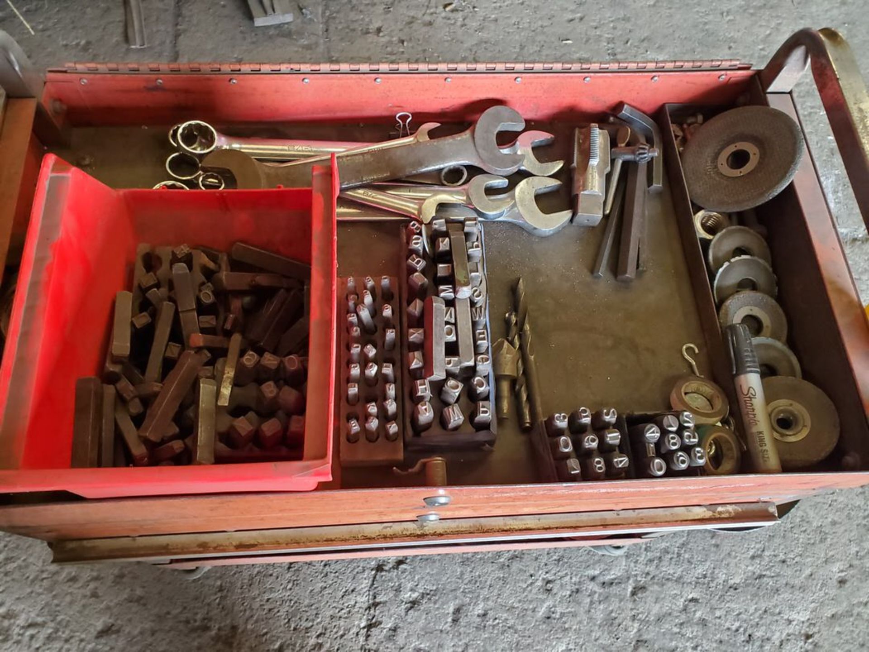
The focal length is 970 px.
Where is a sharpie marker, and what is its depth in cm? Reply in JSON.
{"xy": [752, 400], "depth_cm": 89.7}
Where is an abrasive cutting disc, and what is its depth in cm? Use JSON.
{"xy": [741, 158], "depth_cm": 99.4}
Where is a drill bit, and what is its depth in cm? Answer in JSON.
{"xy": [520, 374], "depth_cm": 92.5}
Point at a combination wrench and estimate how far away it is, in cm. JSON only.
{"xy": [298, 148], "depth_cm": 98.4}
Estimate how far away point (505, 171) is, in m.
0.98
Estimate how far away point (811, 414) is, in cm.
91.0
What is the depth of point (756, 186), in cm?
96.7
